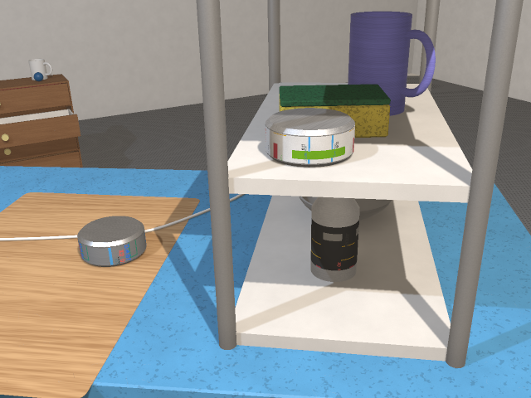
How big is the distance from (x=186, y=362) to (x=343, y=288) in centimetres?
19.3

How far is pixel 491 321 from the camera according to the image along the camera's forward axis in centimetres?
58.4

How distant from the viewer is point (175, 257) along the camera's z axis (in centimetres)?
72.1

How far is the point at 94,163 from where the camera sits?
2989mm

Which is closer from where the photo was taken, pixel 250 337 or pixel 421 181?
pixel 421 181

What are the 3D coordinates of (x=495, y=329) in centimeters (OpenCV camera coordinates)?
(23.8, 13.5, 57.1)

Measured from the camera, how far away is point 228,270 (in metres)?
0.515

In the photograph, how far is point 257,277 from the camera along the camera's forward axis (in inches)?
25.37

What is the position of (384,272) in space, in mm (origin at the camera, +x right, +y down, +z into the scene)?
(140, 86, 649)

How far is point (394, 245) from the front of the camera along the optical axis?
2.325 feet

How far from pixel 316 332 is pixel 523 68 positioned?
13.248 feet

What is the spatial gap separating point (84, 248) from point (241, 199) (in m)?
0.276

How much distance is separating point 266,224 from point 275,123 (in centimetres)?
28.2

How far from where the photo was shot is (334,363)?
52.9 cm

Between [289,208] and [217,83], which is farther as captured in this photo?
[289,208]

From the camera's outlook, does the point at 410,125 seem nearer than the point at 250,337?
No

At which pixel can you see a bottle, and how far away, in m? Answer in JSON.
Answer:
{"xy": [334, 238], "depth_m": 0.609}

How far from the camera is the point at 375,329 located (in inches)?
21.70
